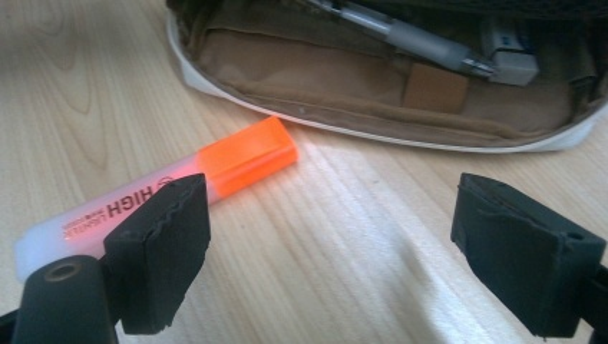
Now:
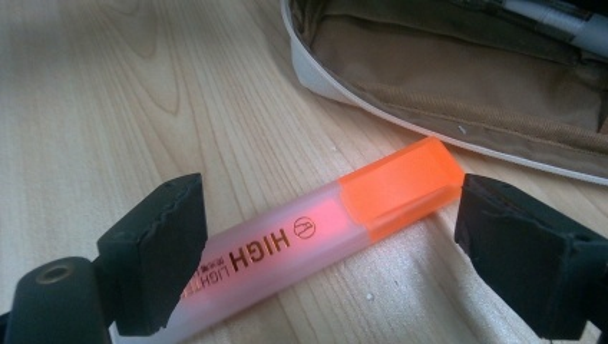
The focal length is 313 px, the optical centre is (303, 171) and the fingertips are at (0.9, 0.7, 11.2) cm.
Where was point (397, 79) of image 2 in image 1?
[261, 76]
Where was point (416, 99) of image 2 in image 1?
[270, 90]
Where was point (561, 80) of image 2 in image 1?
[383, 70]
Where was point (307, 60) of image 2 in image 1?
[188, 66]
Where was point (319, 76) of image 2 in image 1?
[196, 77]
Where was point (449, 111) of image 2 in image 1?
[294, 97]
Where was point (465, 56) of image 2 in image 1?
[313, 56]
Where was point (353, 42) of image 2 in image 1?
[230, 49]
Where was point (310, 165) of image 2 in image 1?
[188, 145]
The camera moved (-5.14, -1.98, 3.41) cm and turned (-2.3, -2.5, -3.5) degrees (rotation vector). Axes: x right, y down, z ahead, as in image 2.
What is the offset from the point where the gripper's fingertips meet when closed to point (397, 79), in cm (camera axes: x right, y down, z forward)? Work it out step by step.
Match in image 1: (261, 76)
Lens distortion: small
Without the rotation = (261, 76) rotated by (2.3, 2.5, 3.5) degrees = (281, 61)
Disparity in x = 281 − 397 = -116 px
Pixels from centre = 281 − 303 = -22 px
Depth = (focal length × move right − pixels from centre × move ahead) / disparity = (313 × (-5.14) − (-22) × 3.41) / (-116) = (-1608.82 − (-75.02)) / (-116) = -1533.8 / (-116) = 13.2 cm
Right of the camera = (x − centre x) × depth / focal length = (397 − 303) × 13.2 / 313 = 4.0 cm
Down from the camera = (y − centre y) × depth / focal length = (79 − 171) × 13.2 / 313 = -3.9 cm
From the fingertips = (right, down, depth) − fingertips = (4.0, -3.9, 13.2) − (0.9, 0.7, 11.2) = (3.1, -4.6, 2.0) cm
Would closing now pinch that exact spot? no
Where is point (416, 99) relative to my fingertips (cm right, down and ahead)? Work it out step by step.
Match in image 1: (270, 90)
Lens distortion: small
Without the rotation = (270, 90) rotated by (2.3, 2.5, 3.5) degrees = (289, 75)
Disparity in x = 289 − 416 = -127 px
Pixels from centre = 289 − 303 = -14 px
Depth = (focal length × move right − pixels from centre × move ahead) / disparity = (313 × (-5.14) − (-14) × 3.41) / (-127) = (-1608.82 − (-47.74)) / (-127) = -1561.08 / (-127) = 12.3 cm
Right of the camera = (x − centre x) × depth / focal length = (416 − 303) × 12.3 / 313 = 4.4 cm
Down from the camera = (y − centre y) × depth / focal length = (99 − 171) × 12.3 / 313 = -2.8 cm
From the fingertips = (right, down, depth) − fingertips = (4.4, -2.8, 12.3) − (0.9, 0.7, 11.2) = (3.5, -3.5, 1.1) cm
Would closing now pinch that exact spot? no
